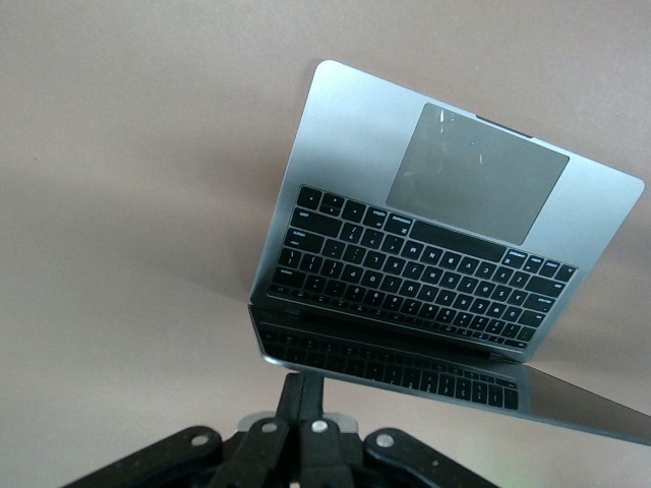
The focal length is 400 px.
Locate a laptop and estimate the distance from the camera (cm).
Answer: (427, 254), 34.5 centimetres
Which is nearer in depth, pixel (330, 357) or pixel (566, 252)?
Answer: pixel (330, 357)
